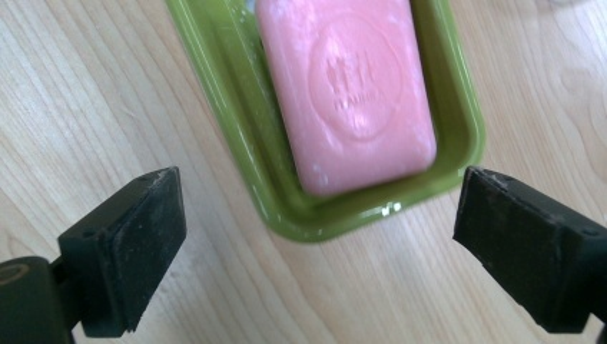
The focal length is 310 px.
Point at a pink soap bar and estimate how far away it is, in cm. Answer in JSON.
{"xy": [340, 43], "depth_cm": 10.1}
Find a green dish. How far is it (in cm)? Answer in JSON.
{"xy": [307, 218], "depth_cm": 11.8}
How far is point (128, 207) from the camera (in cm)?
6.8
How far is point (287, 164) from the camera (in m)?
0.118
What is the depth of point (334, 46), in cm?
10.1
